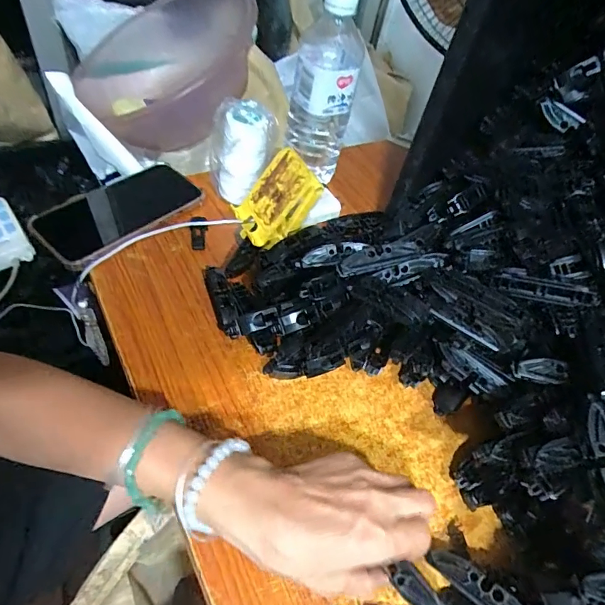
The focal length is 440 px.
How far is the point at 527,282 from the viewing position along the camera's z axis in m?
0.356

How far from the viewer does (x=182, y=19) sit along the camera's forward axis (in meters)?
0.926

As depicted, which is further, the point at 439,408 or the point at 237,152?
the point at 237,152

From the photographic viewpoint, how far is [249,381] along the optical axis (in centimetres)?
38.0

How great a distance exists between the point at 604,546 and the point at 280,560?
7.37 inches

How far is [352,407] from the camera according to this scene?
0.382 meters

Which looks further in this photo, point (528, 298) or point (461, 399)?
point (461, 399)

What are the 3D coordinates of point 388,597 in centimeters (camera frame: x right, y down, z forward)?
(5.9, 20.0, 29.9)

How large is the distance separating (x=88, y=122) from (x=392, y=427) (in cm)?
65.5

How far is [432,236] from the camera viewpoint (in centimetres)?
41.8

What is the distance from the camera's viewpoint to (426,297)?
37.0cm

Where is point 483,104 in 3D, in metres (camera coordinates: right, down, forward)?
(0.165, -0.181, 0.400)

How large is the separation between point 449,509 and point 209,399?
208 millimetres

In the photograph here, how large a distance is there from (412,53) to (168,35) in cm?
72.0

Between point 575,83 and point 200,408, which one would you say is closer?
point 200,408

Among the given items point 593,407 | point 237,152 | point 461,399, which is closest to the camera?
point 593,407

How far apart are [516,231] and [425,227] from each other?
0.254 feet

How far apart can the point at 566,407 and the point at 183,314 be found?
32.0 cm

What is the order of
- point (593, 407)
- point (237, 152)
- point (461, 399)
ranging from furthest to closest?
1. point (237, 152)
2. point (461, 399)
3. point (593, 407)

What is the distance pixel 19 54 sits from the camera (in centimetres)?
102.7

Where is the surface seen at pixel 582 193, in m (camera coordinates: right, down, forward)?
(0.237, -0.092, 0.373)

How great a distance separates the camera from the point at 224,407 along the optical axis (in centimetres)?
36.3

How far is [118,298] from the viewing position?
409mm
